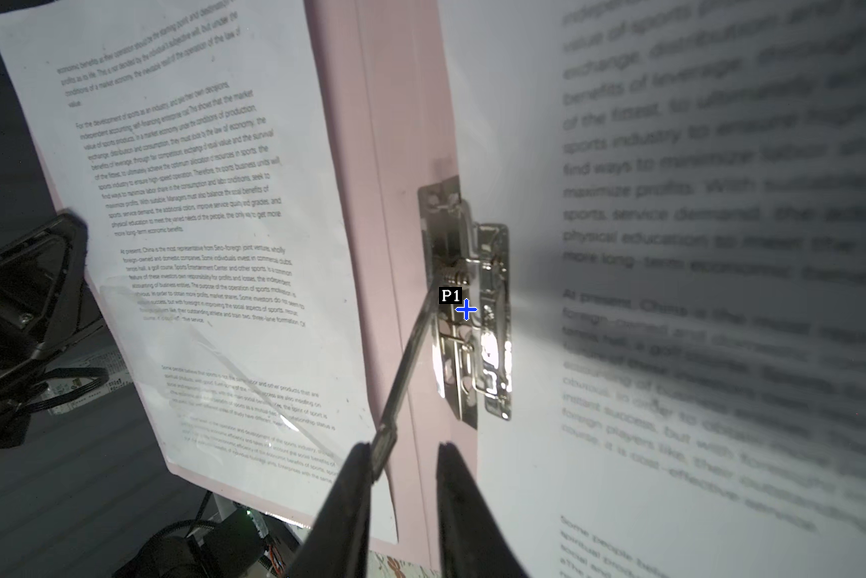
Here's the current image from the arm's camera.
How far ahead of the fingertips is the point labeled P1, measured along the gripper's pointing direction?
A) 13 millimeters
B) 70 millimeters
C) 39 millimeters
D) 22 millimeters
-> C
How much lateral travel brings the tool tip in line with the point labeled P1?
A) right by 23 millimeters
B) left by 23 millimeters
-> A
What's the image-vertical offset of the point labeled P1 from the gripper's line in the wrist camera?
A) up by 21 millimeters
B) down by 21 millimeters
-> A
